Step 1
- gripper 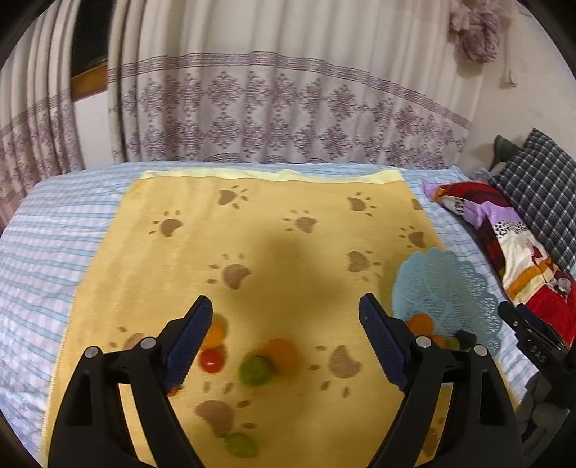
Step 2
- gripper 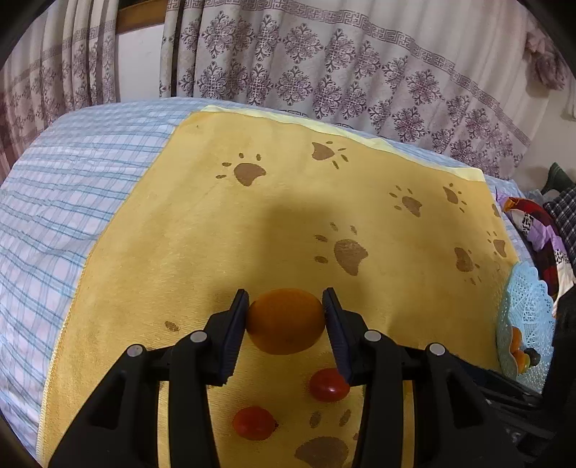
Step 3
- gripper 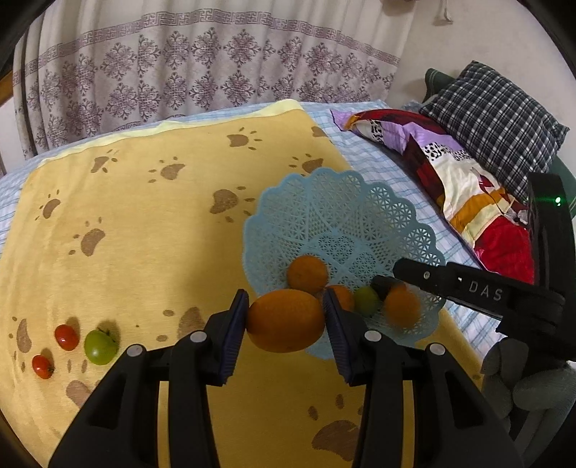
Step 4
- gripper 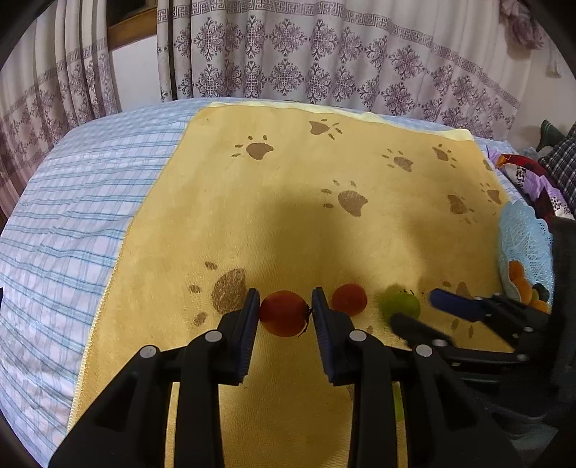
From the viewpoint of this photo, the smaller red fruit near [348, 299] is 17cm away.
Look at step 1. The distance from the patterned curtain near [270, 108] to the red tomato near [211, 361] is 72cm.
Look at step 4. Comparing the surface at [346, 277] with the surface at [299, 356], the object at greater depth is the surface at [346, 277].
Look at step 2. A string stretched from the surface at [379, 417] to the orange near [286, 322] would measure 6cm.
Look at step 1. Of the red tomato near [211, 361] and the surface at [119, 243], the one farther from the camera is the surface at [119, 243].
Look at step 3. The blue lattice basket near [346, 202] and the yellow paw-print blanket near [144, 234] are 25cm apart.
